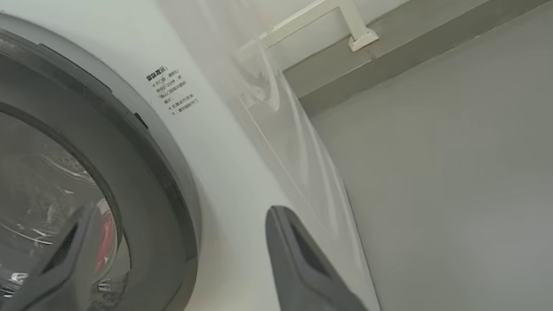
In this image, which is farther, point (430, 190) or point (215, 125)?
point (430, 190)

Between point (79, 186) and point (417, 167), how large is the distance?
66.7 cm

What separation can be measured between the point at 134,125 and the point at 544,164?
678 millimetres

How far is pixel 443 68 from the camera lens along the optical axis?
1150 millimetres

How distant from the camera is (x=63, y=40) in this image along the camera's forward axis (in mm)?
345

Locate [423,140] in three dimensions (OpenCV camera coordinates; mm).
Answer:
(292, -28, 963)

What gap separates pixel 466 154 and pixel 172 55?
0.67 m

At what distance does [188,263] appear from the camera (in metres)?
0.42

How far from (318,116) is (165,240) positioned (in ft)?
3.07

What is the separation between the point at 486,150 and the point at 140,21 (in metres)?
0.71

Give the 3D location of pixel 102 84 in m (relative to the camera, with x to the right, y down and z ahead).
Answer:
(-0.149, -0.063, 0.342)

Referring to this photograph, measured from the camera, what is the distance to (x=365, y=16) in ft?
4.61

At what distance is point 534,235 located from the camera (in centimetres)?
67.0

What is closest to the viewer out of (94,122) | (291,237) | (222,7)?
(291,237)

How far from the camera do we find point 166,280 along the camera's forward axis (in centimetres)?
43.9

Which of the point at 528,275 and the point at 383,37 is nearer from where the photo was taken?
the point at 528,275

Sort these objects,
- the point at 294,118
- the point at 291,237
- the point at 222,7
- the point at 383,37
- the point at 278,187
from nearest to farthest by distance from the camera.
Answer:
1. the point at 291,237
2. the point at 278,187
3. the point at 222,7
4. the point at 294,118
5. the point at 383,37

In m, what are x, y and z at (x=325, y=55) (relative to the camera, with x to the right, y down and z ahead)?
(0.141, -0.316, 1.420)

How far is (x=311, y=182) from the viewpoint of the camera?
23.86 inches

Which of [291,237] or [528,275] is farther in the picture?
[528,275]

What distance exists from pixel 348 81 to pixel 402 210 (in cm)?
52.5

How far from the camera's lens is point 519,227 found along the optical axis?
0.69 m

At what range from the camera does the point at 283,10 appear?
136.2 centimetres
